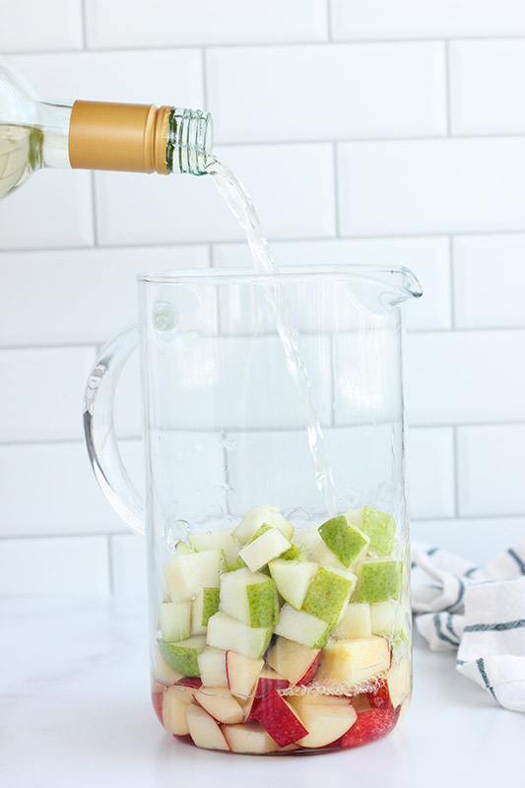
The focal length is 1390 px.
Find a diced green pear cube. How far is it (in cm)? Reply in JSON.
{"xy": [237, 635], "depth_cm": 63.3}
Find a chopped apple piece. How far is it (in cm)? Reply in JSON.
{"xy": [353, 660], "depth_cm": 63.6}
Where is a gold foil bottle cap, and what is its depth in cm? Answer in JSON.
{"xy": [118, 137], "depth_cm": 68.9}
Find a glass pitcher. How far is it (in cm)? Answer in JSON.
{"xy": [269, 501], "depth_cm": 64.9}
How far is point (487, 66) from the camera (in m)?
0.94
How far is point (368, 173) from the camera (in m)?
0.94
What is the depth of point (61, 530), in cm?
96.4
